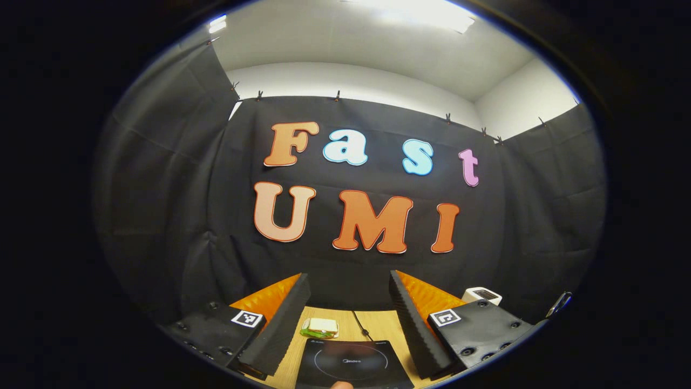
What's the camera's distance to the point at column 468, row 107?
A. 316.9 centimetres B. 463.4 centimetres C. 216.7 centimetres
C
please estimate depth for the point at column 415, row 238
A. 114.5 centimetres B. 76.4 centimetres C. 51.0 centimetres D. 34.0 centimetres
B
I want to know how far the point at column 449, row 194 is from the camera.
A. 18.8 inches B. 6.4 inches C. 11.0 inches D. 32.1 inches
D
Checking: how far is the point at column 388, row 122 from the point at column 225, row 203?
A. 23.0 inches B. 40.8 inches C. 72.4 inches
B
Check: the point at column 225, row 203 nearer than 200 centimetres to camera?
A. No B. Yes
B
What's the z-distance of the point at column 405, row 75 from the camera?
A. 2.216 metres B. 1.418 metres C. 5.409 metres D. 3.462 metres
A
